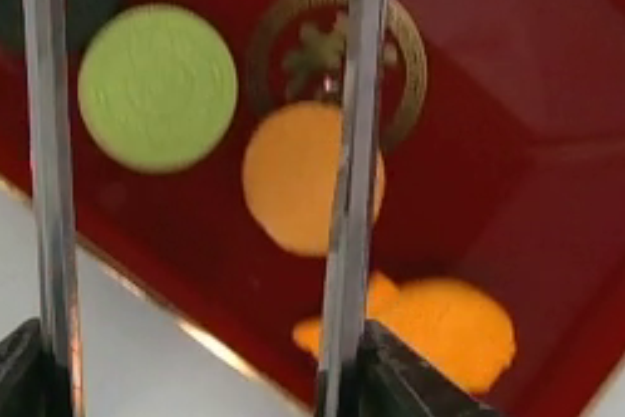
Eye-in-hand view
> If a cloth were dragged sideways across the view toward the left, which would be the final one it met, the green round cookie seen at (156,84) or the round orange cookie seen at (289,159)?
the green round cookie
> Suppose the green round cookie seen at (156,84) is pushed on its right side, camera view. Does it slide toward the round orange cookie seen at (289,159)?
no
